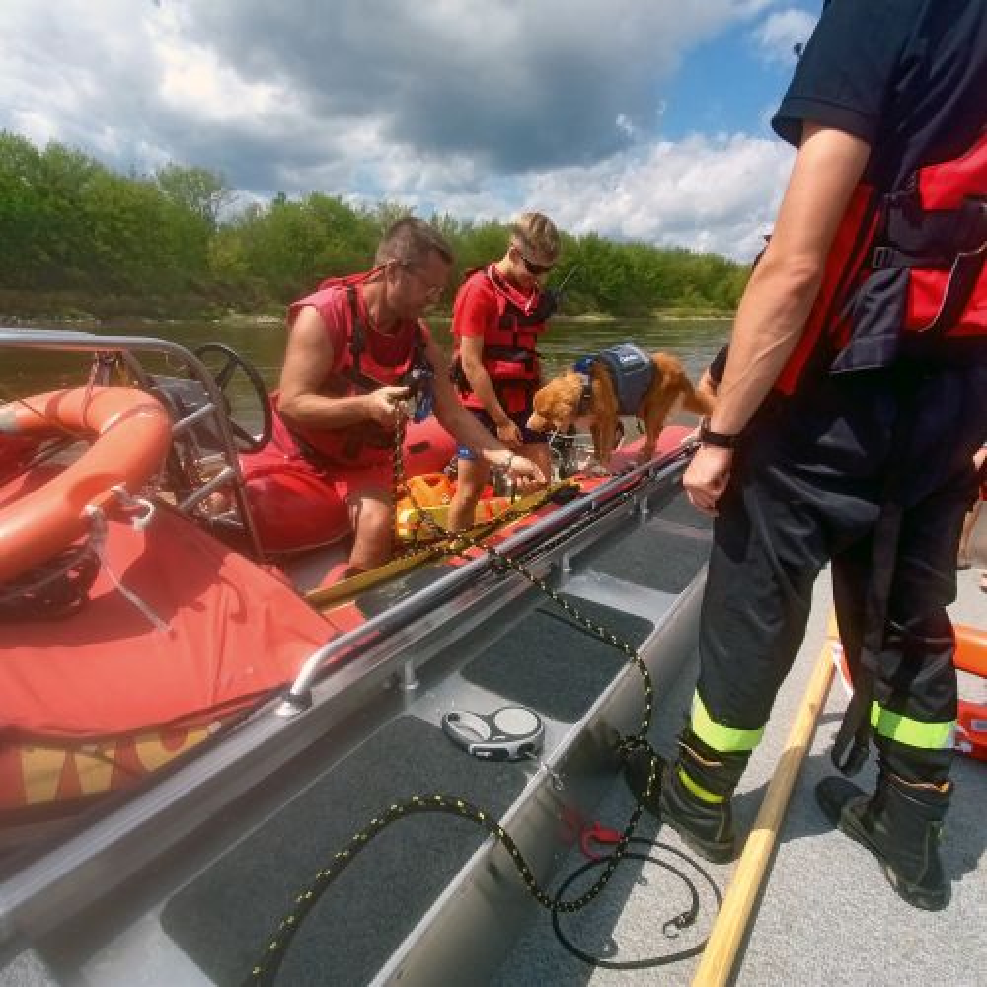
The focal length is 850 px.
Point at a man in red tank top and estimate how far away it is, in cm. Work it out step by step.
Pixel: (358, 403)
Edges: (310, 545), (421, 222)
Size in the image = √((421 − 310)² + (545 − 222)²) = 342 px
Actual size ≈ 109.7 cm
Distance = focal length × actual size ÷ size in the image = 850 × 109.7 ÷ 342 = 272.6 cm
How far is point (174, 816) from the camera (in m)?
1.42
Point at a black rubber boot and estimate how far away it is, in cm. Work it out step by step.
Pixel: (895, 832)
Edges: (837, 776), (950, 891)
Size in the image = √((950 − 837)² + (891 − 776)²) = 161 px
Actual size ≈ 32.2 cm
Distance = focal length × actual size ÷ size in the image = 850 × 32.2 ÷ 161 = 170.0 cm
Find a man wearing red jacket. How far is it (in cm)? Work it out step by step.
Pixel: (504, 352)
Edges: (468, 526), (528, 214)
Size in the image = √((528 − 468)² + (526 − 214)²) = 318 px
Actual size ≈ 131.0 cm
Distance = focal length × actual size ÷ size in the image = 850 × 131.0 ÷ 318 = 350.2 cm
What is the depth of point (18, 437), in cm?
209.6
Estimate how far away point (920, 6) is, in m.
1.33
